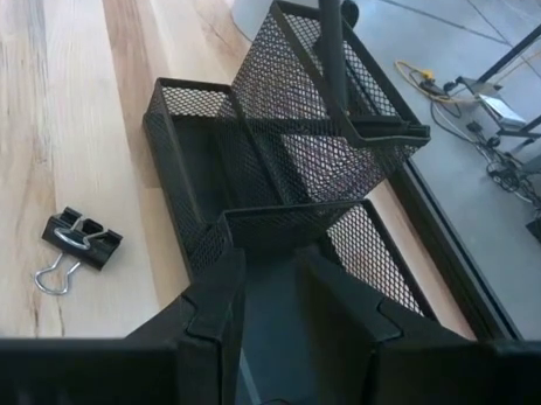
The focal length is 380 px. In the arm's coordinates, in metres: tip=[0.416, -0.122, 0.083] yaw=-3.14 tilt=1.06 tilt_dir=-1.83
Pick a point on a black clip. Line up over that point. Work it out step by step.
Black clip: pixel (76, 235)
Going straight down, the gripper lands at: (167, 347)
Error right in the image ≈ -0.053 m
Error up in the image ≈ 0.043 m
Image right, in the arm's axes = (cos(yaw), sin(yaw)) = (cos(-3.14), sin(-3.14)) = (-1.000, -0.002)
Image up, in the arm's axes = (-sin(yaw), cos(yaw)) = (0.002, -1.000)
Move = error right · image right + error up · image up = -0.053 · (-1.000, -0.002) + 0.043 · (0.002, -1.000) = (0.053, -0.043) m
Goal = tip + move = (0.416, -0.122) + (0.053, -0.043) = (0.469, -0.165) m
Length of the move = √(0.053² + (-0.043)²) = 0.068 m
Lined up to begin with (within 0.02 m)? 0.068 ≥ 0.02, so no
